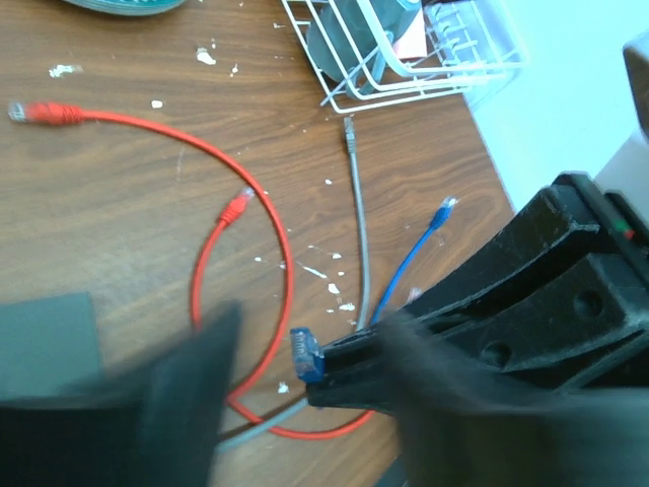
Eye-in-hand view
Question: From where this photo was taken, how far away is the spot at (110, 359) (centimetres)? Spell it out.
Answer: twenty-seven centimetres

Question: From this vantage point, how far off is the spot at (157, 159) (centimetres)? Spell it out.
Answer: thirty-three centimetres

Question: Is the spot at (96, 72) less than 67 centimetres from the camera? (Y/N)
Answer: Y

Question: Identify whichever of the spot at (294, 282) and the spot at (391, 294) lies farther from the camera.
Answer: the spot at (391, 294)

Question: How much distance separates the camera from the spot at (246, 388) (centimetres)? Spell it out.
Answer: thirty-one centimetres

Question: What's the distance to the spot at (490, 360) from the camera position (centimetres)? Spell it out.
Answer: thirteen centimetres

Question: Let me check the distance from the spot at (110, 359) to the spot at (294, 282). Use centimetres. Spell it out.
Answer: sixteen centimetres

